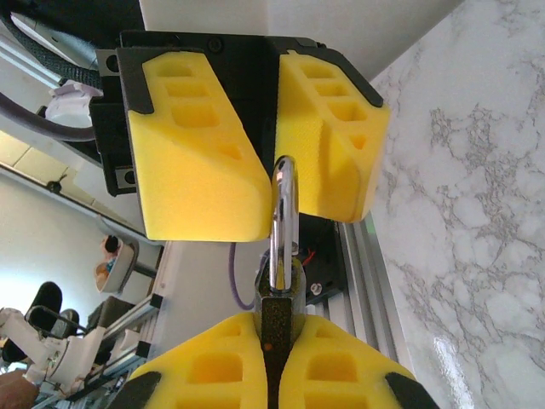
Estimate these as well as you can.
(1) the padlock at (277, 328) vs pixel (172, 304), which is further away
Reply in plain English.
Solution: Pixel (172, 304) is the more distant one.
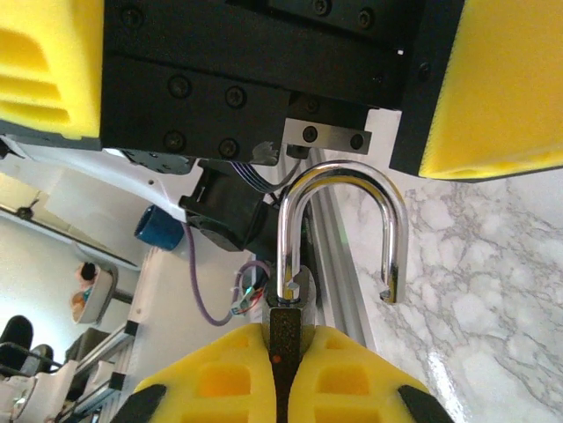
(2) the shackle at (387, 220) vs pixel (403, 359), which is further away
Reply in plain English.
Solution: Pixel (403, 359) is the more distant one.
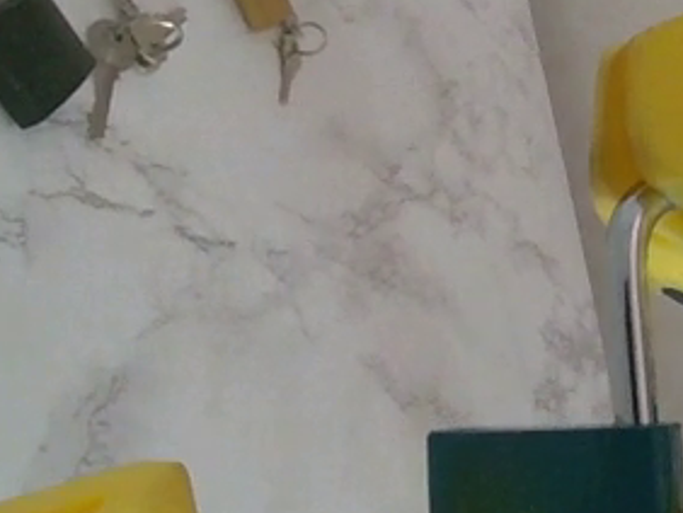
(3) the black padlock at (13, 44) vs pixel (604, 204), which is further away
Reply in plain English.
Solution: The black padlock at (13, 44) is the more distant one.
